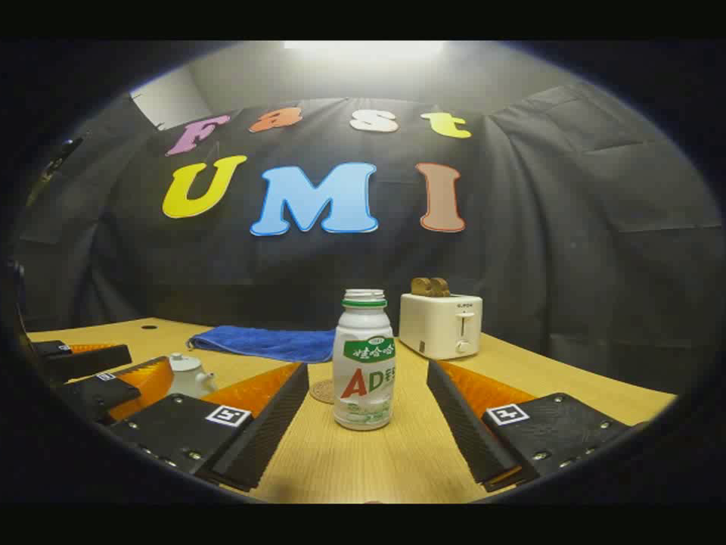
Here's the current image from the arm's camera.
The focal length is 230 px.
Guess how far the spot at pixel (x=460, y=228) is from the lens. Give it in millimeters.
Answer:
Around 632 millimeters.
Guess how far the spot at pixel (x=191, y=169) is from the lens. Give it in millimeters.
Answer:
Around 550 millimeters.
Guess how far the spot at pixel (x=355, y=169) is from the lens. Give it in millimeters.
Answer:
Around 610 millimeters.
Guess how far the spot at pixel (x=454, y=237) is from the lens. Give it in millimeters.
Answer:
Around 631 millimeters.
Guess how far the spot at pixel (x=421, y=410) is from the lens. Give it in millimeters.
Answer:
Around 238 millimeters.
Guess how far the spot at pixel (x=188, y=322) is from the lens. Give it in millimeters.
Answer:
Around 569 millimeters.
